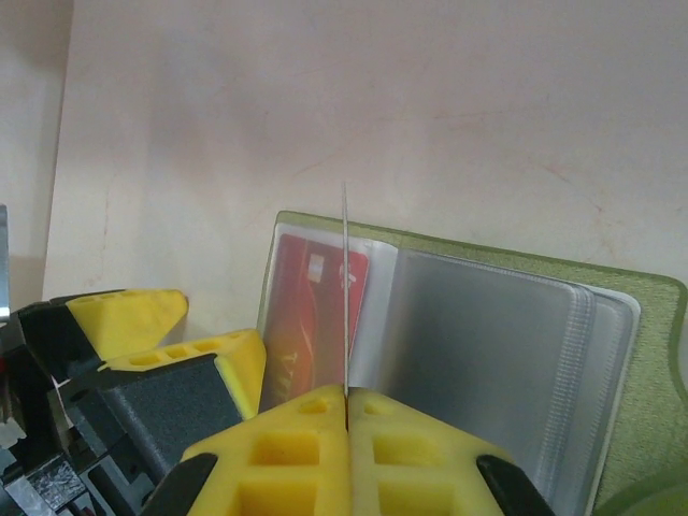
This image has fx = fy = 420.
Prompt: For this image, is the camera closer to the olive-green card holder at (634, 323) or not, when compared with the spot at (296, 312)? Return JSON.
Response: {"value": true}

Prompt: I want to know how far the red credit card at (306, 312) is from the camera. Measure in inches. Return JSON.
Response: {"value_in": 7.0}

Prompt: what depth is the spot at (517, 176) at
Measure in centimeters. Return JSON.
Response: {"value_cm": 13.0}

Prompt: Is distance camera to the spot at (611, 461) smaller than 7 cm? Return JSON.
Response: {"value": false}

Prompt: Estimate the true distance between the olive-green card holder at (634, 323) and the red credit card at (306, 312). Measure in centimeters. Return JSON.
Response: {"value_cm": 11.4}

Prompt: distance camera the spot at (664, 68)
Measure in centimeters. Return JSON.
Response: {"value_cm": 10.6}

